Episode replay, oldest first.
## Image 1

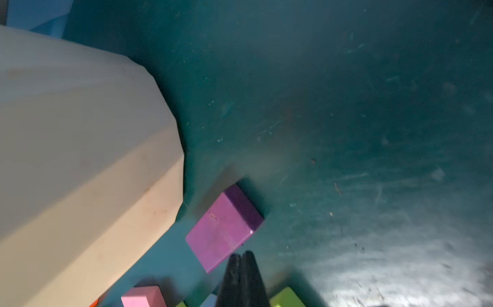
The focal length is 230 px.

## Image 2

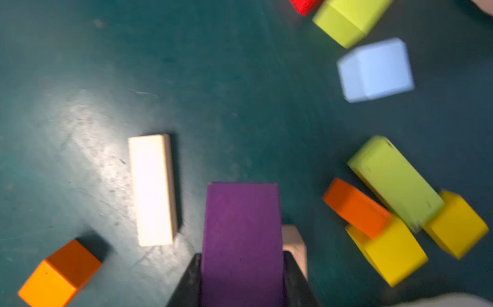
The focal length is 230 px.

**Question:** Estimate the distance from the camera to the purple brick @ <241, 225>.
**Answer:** Looks like 89 mm.

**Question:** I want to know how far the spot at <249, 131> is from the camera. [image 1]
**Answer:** 136 mm from the camera.

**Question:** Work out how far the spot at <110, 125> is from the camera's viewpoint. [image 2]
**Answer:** I'd say 174 mm.

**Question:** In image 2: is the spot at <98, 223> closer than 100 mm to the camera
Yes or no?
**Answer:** No.

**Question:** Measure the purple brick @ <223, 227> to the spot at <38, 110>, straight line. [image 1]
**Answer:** ~107 mm

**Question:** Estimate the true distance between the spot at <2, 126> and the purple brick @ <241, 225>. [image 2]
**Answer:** I'd say 213 mm.

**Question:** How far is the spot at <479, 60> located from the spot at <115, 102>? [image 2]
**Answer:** Around 280 mm, point to point.

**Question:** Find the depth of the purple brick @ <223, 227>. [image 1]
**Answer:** The purple brick @ <223, 227> sits about 144 mm away.

